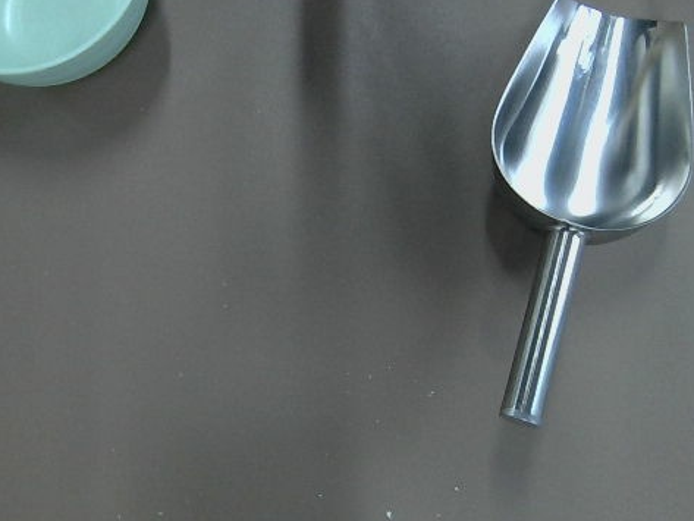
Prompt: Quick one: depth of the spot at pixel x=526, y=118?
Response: The camera is 34.9 centimeters from the spot at pixel x=526, y=118.

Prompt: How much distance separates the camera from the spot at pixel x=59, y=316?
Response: Looks like 37.3 centimeters.

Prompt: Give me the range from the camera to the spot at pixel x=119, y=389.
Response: I'd say 36.3 centimeters.

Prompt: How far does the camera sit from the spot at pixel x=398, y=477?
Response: Maybe 34.8 centimeters.

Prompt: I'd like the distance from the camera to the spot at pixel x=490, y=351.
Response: That's 35.8 centimeters.

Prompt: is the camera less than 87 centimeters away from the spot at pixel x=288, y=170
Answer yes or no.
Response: yes

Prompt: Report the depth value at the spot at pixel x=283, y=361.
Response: Around 36.2 centimeters.

